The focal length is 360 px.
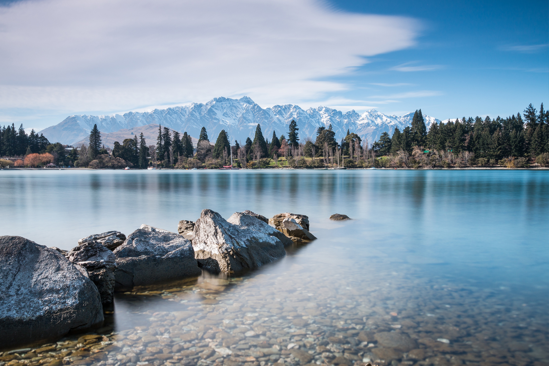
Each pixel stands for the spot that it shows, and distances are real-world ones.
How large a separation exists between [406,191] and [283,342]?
108ft

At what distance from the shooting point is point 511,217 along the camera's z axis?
61.7 ft

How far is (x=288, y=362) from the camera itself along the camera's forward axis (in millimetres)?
4621

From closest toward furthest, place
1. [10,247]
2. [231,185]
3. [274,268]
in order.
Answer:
[10,247]
[274,268]
[231,185]

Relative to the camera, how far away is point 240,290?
7359 millimetres

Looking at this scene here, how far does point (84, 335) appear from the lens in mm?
5359

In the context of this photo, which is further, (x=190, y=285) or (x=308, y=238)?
(x=308, y=238)

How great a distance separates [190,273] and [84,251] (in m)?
2.33

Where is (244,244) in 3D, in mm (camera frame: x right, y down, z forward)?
(-783, 1603, 9258)

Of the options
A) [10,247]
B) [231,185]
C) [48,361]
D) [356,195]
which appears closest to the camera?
[48,361]

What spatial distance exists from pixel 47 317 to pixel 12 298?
555 mm

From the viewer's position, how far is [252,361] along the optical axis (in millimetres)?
4633

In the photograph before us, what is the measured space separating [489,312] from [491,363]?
185 centimetres

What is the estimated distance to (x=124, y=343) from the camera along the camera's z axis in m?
5.12

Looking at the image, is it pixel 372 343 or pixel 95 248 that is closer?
pixel 372 343

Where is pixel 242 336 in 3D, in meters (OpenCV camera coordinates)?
(-0.47, 2.29, 5.29)

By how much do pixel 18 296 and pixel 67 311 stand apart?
689 millimetres

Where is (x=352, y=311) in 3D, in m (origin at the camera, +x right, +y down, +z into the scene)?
(1.37, 2.25, 6.21)

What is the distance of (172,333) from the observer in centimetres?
538

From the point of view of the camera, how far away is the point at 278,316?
5.99 meters

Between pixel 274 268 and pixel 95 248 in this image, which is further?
pixel 274 268

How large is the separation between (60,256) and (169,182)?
4801 cm

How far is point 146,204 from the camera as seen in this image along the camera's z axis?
2466cm
